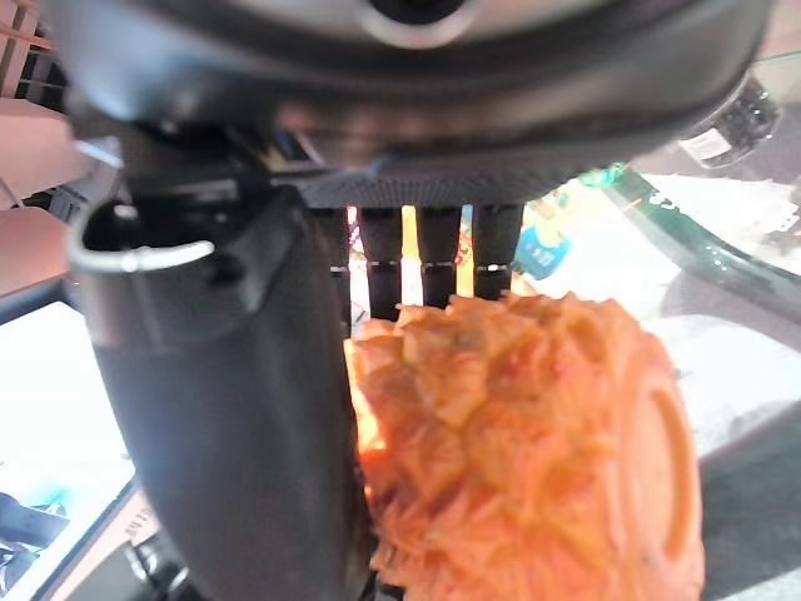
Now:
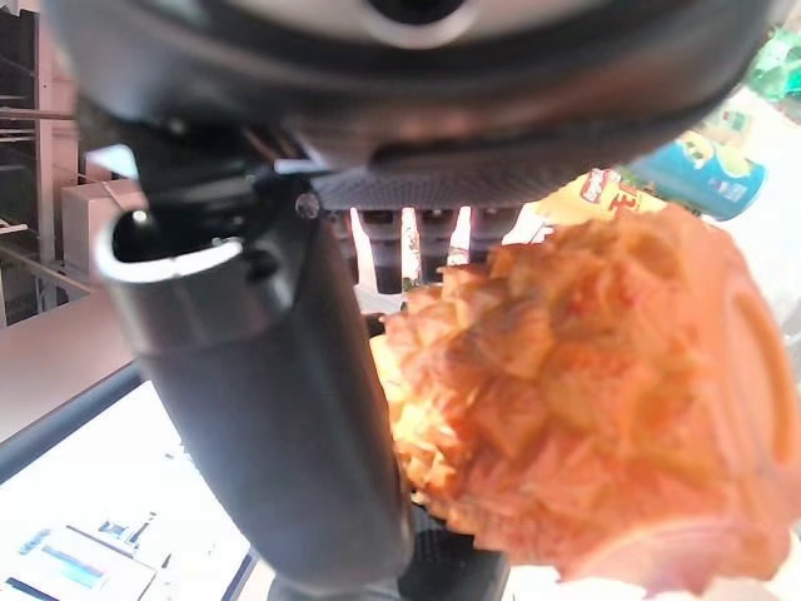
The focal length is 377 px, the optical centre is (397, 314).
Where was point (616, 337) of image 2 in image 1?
moved
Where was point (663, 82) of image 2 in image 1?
on the gripper
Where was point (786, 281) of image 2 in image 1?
hidden
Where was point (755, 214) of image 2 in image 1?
[560, 278]
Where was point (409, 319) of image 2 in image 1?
moved
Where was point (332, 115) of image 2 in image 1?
on the gripper
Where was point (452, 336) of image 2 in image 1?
moved
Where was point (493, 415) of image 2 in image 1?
moved
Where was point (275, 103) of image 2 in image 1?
on the gripper
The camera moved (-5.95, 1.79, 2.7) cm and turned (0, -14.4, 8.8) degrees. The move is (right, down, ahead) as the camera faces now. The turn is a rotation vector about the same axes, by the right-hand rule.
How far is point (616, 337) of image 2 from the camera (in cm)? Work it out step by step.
In image 1: it moved, so can't triangulate
Estimated depth ≈ 8.5 cm
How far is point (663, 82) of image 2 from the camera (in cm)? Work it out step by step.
In image 1: it moves with the camera, so can't triangulate
Estimated depth ≈ 4.6 cm
